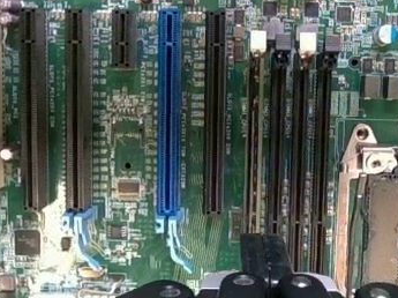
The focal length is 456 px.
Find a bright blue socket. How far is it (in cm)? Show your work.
Location: (170, 114)
Edge pixels: (168, 218), (170, 8)
Span in the image = sqrt((170 - 168)**2 + (218 - 8)**2) = 210 px
True span ~ 9.1 cm
Depth = focal length * true span / span in the image = 456 * 9.1 / 210 = 19.8 cm
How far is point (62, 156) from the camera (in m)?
0.207
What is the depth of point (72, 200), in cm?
19.8
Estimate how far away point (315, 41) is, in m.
0.186
